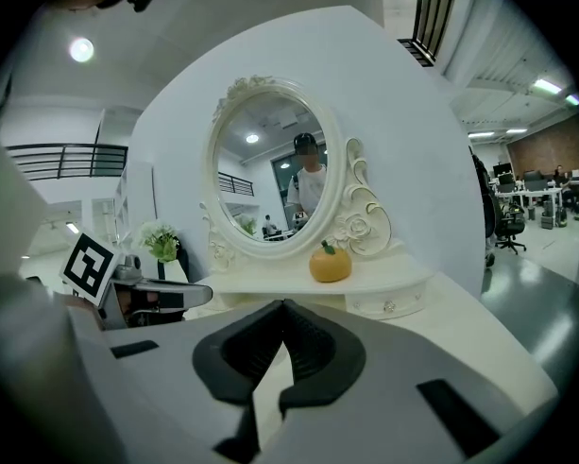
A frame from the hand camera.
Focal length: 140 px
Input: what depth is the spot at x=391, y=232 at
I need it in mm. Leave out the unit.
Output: 313
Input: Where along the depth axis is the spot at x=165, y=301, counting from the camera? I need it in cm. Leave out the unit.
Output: 11.6
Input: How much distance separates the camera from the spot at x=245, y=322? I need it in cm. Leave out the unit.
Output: 7.3
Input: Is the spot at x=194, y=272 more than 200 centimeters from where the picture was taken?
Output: No.
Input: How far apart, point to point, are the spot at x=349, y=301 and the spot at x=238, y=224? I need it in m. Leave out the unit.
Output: 0.454
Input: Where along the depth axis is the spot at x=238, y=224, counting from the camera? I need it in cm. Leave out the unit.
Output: 53.4
